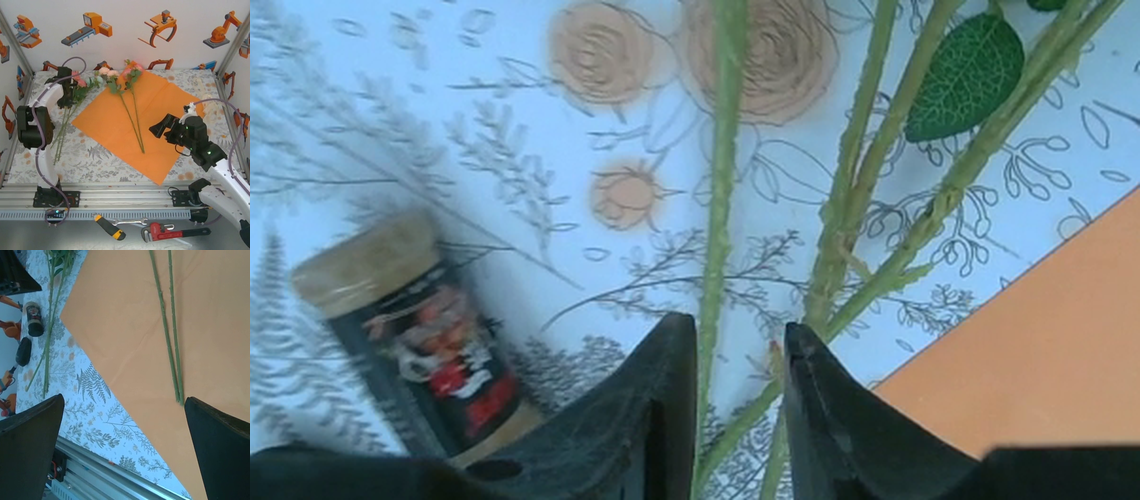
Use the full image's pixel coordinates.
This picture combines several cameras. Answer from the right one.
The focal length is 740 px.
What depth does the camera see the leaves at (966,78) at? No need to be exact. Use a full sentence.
Looking through the camera, the leaves at (966,78) is about 15 cm away.
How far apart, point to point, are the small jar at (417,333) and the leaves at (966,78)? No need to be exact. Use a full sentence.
The small jar at (417,333) and the leaves at (966,78) sit about 16 cm from each other.
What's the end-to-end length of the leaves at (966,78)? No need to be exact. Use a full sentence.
Measured along its longest side, the leaves at (966,78) is about 3 cm.
